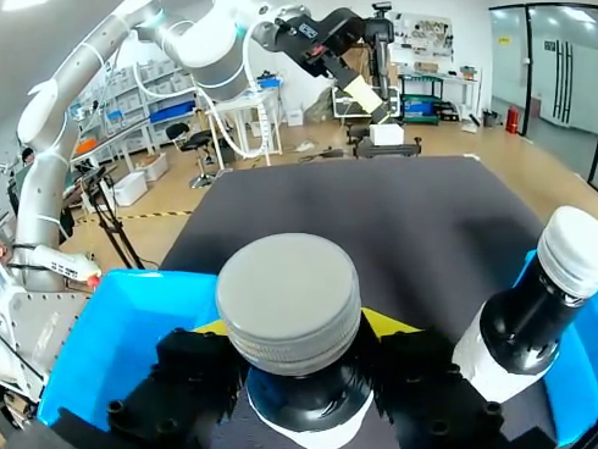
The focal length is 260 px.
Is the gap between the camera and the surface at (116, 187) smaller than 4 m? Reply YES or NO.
YES
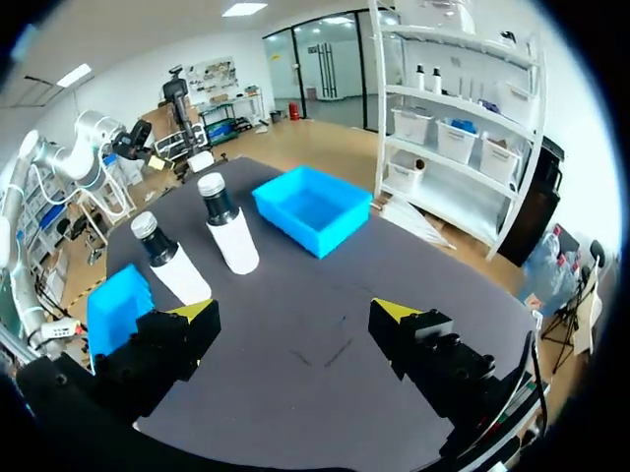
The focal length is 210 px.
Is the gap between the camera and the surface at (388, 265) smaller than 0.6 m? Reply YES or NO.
YES
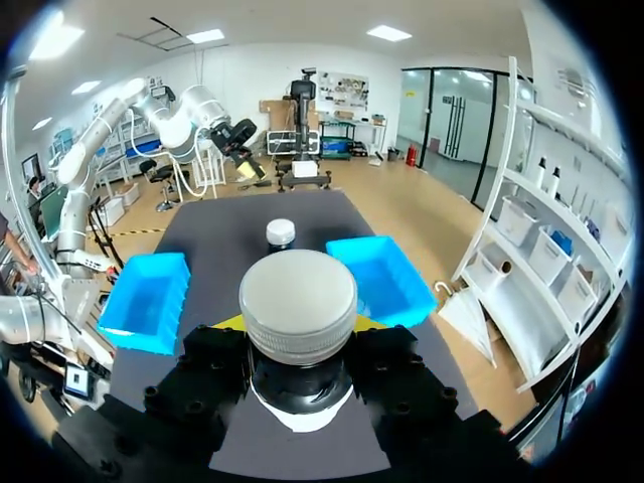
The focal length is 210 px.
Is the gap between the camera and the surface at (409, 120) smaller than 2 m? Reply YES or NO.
NO
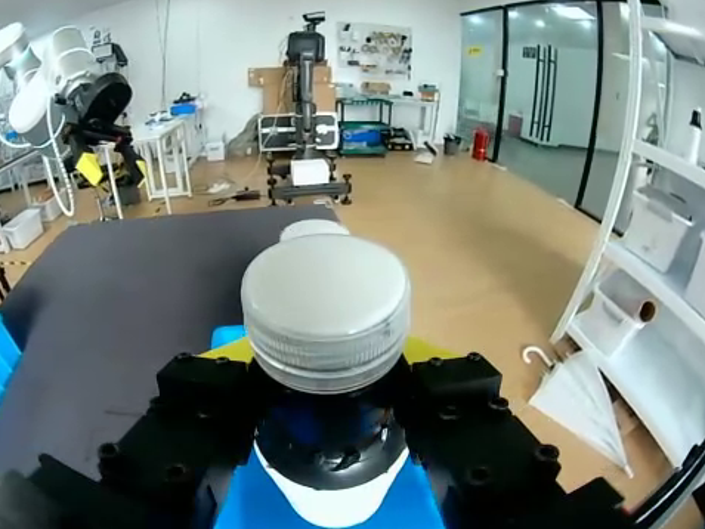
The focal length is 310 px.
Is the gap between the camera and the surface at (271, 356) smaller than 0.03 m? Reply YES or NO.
NO
